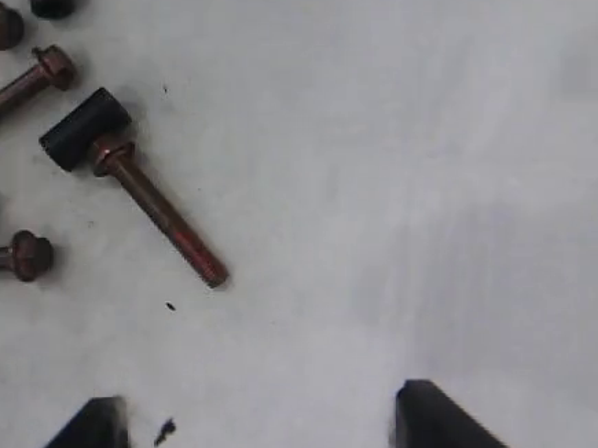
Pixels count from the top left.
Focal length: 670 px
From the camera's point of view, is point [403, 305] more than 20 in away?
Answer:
No.
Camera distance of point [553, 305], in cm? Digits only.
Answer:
24.6
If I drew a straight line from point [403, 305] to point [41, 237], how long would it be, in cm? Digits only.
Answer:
14.5
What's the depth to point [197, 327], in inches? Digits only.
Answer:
10.1
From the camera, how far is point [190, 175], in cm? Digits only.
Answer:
26.7
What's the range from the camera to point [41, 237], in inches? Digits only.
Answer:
10.5
